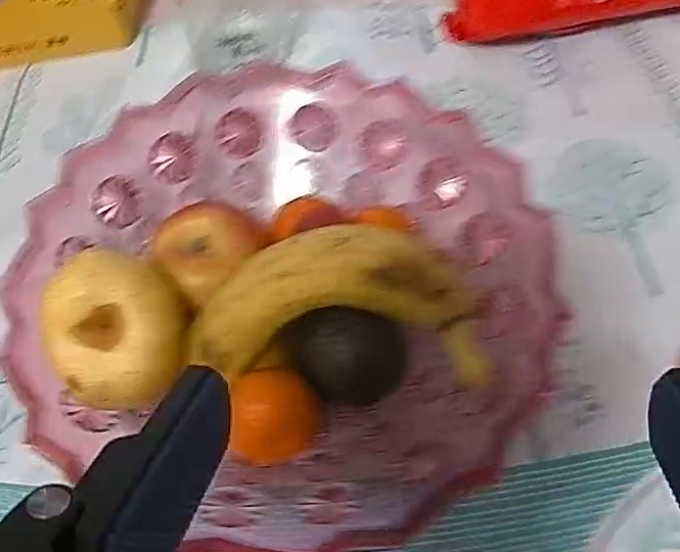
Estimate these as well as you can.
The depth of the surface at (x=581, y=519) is 285 mm.
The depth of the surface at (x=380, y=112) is 356 mm.
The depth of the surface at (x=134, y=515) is 84 mm.
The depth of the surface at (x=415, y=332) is 331 mm.
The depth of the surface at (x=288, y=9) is 499 mm.
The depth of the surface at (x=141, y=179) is 352 mm.
